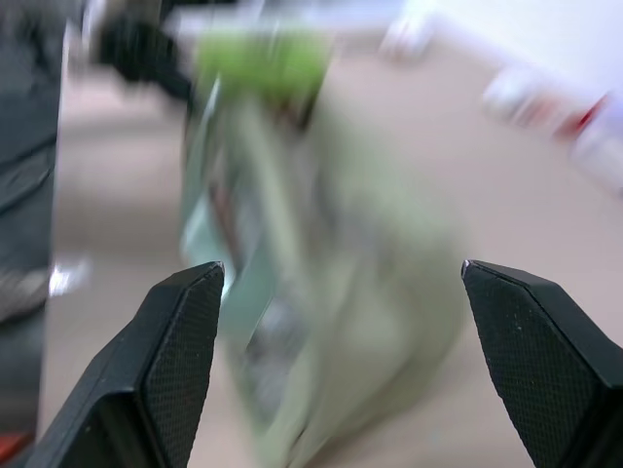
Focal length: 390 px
Operator: Where along the depth axis is the point at [153, 45], counting from the camera? Answer in a sentence.
Robot: The point at [153, 45] lies at roughly 290mm from the camera.
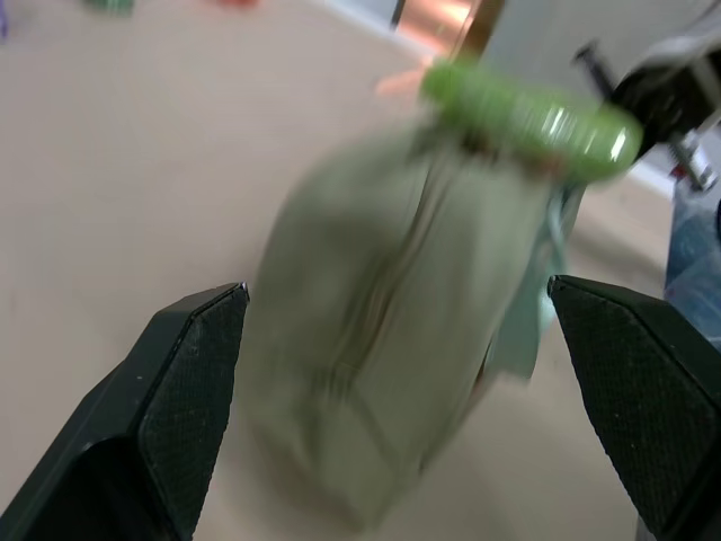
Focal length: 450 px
Operator: Where along the depth axis is the point at [637, 397], counting from the camera? Answer in a sentence.
Robot: The point at [637, 397] lies at roughly 72mm from the camera.
